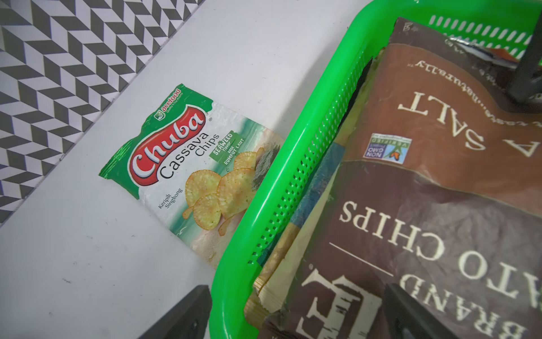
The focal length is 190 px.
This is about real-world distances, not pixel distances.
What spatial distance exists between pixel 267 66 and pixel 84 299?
425 mm

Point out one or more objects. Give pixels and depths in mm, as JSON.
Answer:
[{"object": "Chuba bag", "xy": [187, 164], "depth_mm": 292}]

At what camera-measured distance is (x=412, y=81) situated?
14.6 centimetres

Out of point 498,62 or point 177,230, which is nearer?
point 498,62

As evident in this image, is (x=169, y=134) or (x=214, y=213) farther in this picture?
(x=169, y=134)

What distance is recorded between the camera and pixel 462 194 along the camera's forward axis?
0.117 meters

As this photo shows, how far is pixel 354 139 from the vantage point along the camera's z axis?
149 millimetres

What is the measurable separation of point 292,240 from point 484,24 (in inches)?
10.87

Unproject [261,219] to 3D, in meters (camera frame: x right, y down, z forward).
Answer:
(-0.022, 0.031, 0.164)

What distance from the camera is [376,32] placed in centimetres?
21.2

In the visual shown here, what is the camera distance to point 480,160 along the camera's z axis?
12.9 centimetres

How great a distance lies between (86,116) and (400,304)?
1.769 ft

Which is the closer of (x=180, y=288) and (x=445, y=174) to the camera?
(x=445, y=174)

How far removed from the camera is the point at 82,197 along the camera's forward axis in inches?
12.55

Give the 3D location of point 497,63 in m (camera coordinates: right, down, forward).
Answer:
(0.178, -0.095, 0.161)

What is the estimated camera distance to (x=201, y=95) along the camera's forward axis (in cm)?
32.5

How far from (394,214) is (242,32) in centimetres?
40.6

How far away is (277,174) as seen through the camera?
16.8 centimetres
